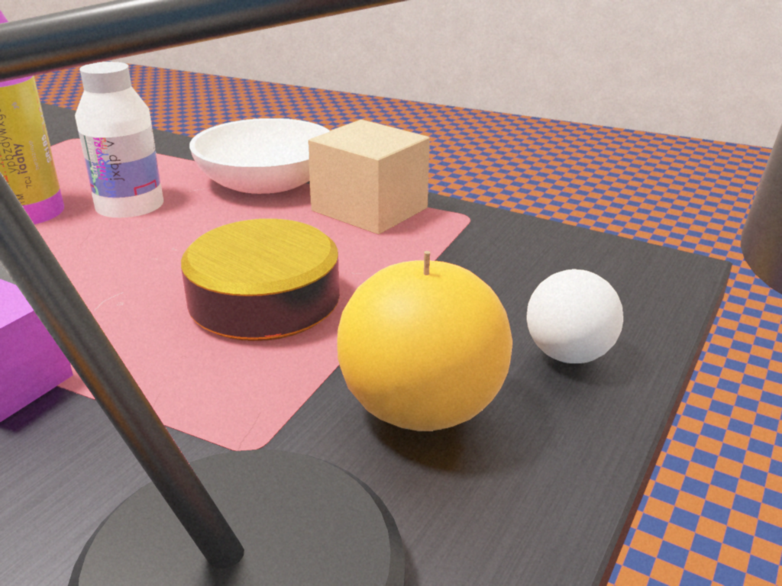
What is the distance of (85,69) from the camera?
0.489 meters

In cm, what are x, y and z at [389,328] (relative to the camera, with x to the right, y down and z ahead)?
(0.0, 1.4, 29.5)

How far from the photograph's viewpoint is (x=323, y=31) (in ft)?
10.135

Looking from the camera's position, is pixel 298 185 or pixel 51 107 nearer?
pixel 298 185

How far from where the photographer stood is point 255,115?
288.5 cm

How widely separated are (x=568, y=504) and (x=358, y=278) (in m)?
0.201

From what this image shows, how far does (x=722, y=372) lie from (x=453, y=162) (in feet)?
4.064

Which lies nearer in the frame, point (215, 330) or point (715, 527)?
point (215, 330)

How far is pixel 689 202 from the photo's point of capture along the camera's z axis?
7.181 ft

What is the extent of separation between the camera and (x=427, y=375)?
0.292 metres

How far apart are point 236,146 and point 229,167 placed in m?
0.087

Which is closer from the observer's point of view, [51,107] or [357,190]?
[357,190]

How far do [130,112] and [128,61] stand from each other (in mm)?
3411

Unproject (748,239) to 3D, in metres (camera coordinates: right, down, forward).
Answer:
(0.099, -0.015, 0.206)

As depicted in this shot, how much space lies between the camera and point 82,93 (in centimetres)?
313.3

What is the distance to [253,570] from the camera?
24.6 cm

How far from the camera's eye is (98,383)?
8.14 inches
